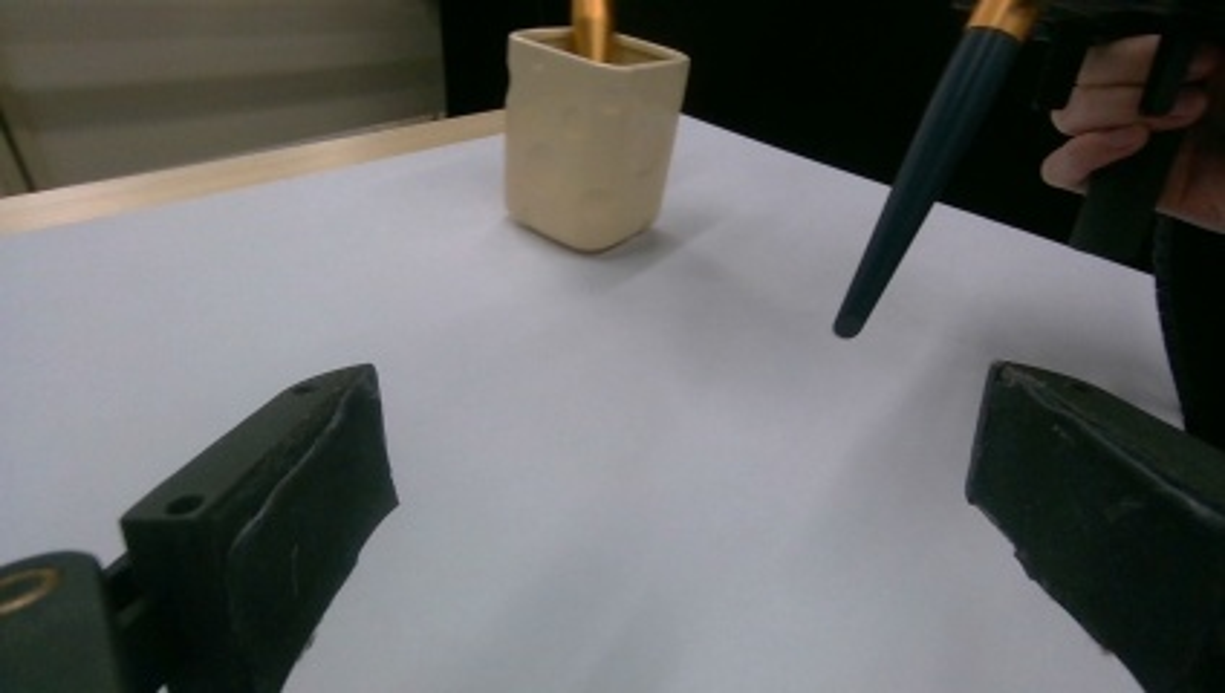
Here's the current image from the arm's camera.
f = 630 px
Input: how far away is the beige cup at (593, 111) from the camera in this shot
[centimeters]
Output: around 32.2 centimeters
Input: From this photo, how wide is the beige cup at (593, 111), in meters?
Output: around 0.098 meters
